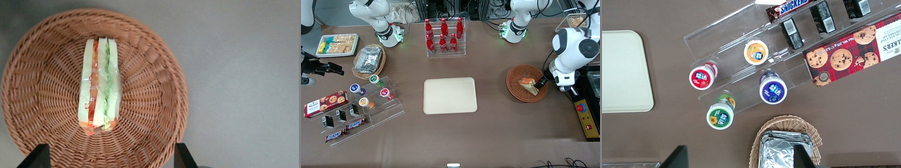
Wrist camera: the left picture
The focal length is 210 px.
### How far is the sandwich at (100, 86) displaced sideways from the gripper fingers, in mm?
39 millimeters left

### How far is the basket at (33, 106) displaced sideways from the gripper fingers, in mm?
174 millimeters left

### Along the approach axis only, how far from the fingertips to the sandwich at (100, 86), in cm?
12.1 centimeters

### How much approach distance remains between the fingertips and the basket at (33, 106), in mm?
209 millimeters

